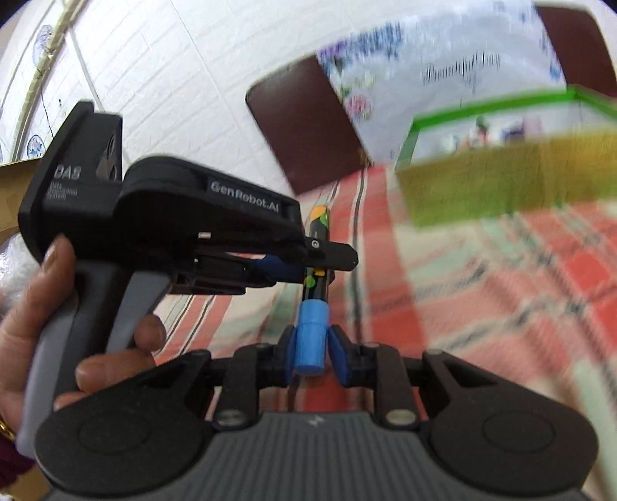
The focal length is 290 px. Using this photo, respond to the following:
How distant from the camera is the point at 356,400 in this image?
14.5cm

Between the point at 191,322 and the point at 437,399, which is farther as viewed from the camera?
the point at 191,322

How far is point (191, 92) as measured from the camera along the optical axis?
49.6cm

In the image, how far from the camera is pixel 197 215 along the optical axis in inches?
4.35

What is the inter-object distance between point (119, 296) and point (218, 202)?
0.220 feet

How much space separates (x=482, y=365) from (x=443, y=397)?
8.0cm

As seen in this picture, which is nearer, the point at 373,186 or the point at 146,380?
the point at 146,380

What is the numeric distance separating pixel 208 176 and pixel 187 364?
72 millimetres

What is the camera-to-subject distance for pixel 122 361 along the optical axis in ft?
0.319

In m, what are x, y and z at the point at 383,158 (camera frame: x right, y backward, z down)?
(0.127, -0.501, -0.200)

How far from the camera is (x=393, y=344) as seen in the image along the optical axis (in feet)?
0.544

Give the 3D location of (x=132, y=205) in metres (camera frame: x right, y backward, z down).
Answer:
(-0.073, -0.096, -0.024)

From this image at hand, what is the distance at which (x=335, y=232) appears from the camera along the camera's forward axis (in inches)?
13.09

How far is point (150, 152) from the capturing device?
0.585 m

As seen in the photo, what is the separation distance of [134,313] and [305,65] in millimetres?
502

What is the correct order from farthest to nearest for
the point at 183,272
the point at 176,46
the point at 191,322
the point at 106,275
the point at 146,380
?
the point at 176,46 > the point at 191,322 > the point at 183,272 > the point at 106,275 > the point at 146,380

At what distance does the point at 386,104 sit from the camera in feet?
1.446

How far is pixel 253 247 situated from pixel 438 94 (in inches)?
18.44

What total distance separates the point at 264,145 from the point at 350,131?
179mm

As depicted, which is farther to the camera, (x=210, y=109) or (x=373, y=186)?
(x=210, y=109)

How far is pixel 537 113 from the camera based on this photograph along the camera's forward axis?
0.268m

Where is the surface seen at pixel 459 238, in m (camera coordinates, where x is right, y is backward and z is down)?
(0.119, -0.217, -0.023)

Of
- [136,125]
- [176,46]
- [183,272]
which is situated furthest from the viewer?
[136,125]
